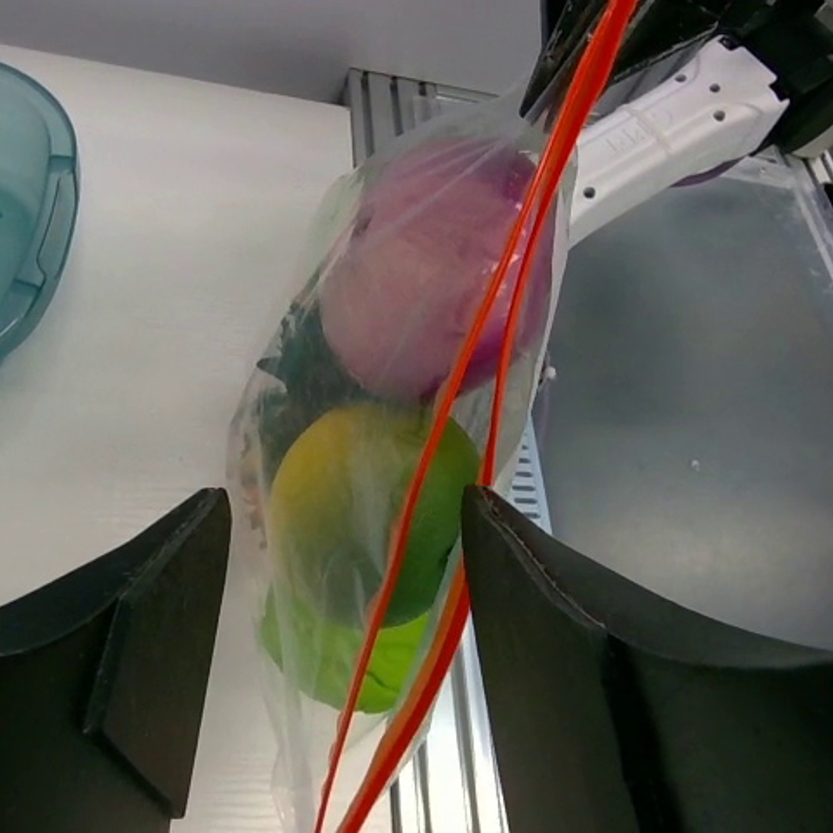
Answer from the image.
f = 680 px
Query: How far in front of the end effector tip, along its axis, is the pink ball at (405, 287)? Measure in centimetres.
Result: About 5.6 centimetres along the axis.
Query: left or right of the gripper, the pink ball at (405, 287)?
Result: I'm going with right.
